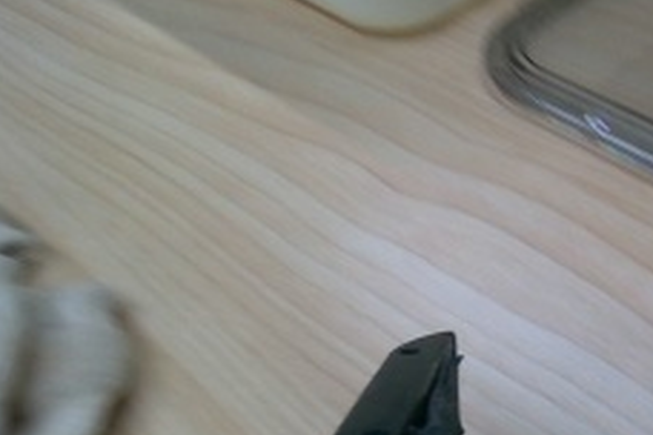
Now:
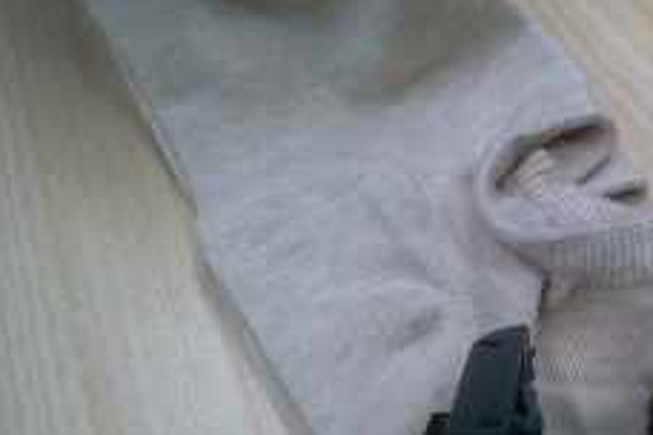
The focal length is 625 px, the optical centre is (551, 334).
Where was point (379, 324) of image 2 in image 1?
out of view
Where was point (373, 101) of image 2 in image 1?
out of view
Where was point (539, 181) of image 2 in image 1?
out of view
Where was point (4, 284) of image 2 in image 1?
out of view
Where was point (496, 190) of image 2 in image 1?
out of view
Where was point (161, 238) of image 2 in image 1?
out of view
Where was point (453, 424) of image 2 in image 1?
on the gripper
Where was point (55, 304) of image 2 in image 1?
out of view
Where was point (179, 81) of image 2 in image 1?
out of view
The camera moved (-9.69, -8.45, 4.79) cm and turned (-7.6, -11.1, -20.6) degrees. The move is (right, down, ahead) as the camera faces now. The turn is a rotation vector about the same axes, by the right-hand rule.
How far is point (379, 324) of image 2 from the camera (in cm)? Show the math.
Match in image 1: out of view, so can't triangulate
Depth: about 10.5 cm
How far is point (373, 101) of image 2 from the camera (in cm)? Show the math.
Match in image 1: out of view, so can't triangulate
Depth: about 14.0 cm
